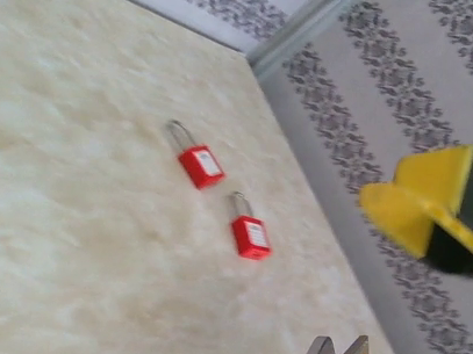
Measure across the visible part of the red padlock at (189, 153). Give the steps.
Actual size: about 3.4 cm
Edges: (179, 161), (203, 145)
Size in pixels = sqrt((203 - 179)^2 + (161 - 145)^2) = 29 px
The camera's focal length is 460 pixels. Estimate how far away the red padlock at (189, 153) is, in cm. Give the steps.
Depth = focal length * actual size / size in pixels = 460 * 3.4 / 29 = 53.9 cm
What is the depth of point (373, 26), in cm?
77.0
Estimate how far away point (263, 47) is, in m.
0.839
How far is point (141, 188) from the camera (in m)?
0.450
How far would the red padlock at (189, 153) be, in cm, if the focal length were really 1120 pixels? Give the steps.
Depth = focal length * actual size / size in pixels = 1120 * 3.4 / 29 = 131.3 cm
